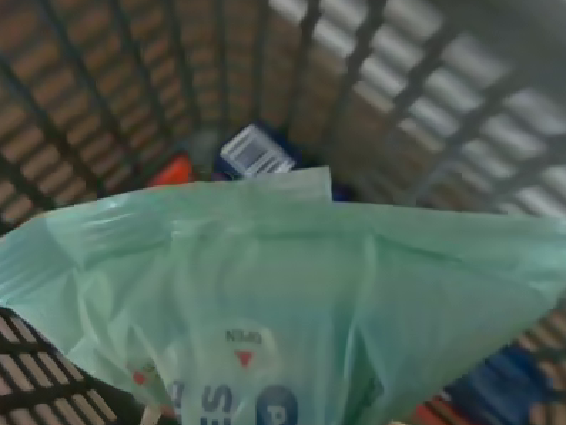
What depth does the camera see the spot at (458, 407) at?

12.1 in.

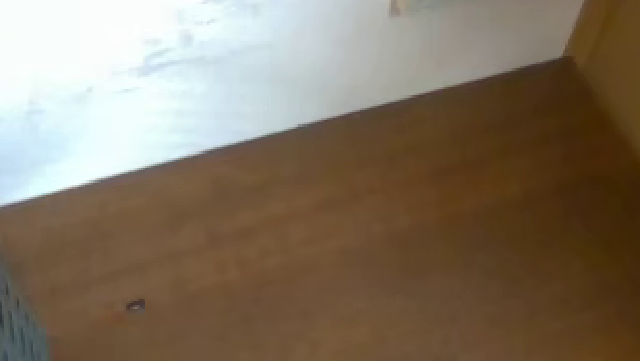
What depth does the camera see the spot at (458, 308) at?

23.8 in.

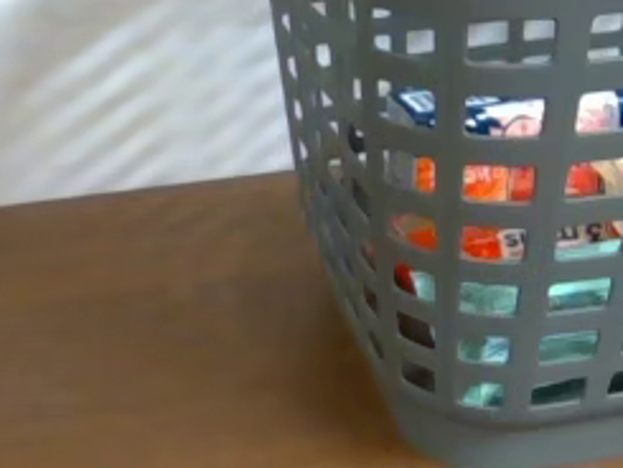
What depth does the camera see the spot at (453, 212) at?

11.1 in.

